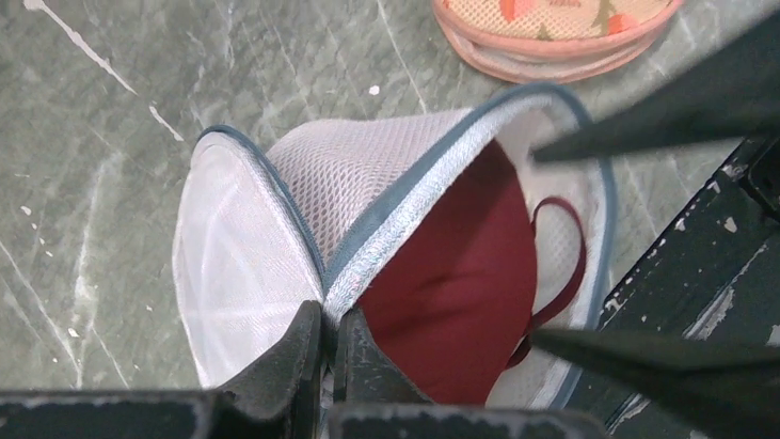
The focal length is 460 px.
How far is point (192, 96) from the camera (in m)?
0.30
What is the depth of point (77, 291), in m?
0.29
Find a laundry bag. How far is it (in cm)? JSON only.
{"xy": [399, 218], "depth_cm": 14.6}
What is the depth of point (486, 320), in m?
0.23
